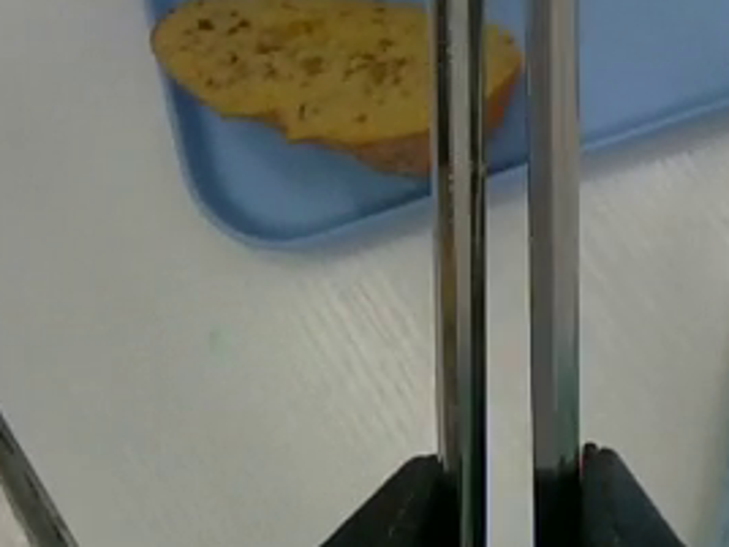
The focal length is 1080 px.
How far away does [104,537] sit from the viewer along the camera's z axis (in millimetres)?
344

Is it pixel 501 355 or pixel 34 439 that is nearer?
pixel 501 355

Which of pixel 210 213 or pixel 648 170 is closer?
pixel 648 170

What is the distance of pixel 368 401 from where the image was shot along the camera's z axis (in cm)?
31.4

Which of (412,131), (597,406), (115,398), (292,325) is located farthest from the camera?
(115,398)

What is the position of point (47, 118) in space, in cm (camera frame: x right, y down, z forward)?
(-9.9, -4.9, 36.8)

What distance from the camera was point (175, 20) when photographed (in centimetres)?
31.9

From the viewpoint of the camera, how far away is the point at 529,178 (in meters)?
0.295

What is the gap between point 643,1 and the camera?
29.2cm

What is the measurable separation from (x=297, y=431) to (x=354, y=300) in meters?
0.042

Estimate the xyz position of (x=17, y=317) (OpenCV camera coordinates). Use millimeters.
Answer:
(-108, 14, 365)

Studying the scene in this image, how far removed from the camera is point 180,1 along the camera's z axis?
1.070 feet

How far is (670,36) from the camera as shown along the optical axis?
288mm

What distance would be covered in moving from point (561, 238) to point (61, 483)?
0.176 m

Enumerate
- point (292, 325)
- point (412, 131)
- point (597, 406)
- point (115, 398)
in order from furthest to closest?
point (115, 398) > point (292, 325) > point (597, 406) > point (412, 131)

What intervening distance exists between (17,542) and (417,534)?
271 millimetres

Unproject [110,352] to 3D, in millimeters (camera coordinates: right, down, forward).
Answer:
(-77, 25, 350)

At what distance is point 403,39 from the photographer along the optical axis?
290 mm

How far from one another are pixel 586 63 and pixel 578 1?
18 mm

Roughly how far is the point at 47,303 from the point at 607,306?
180mm

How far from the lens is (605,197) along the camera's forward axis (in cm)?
29.3

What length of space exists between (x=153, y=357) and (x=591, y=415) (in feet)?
0.451

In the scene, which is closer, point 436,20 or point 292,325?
point 436,20
